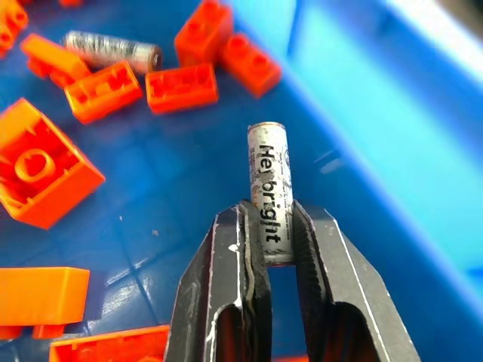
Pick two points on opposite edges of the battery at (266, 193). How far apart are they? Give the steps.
Physical size: about 1.4 cm
Opposite edges: (252, 195), (291, 191)
Size in pixels = sqrt((291 - 252)^2 + (195 - 191)^2) = 39 px
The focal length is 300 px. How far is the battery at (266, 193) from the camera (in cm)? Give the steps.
Depth = focal length * physical size / size in pixels = 300 * 1.4 / 39 = 10.8 cm
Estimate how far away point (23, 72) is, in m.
0.164
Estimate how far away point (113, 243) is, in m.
0.130
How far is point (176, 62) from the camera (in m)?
0.161
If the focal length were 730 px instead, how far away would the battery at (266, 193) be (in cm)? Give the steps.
Depth = focal length * physical size / size in pixels = 730 * 1.4 / 39 = 26.2 cm
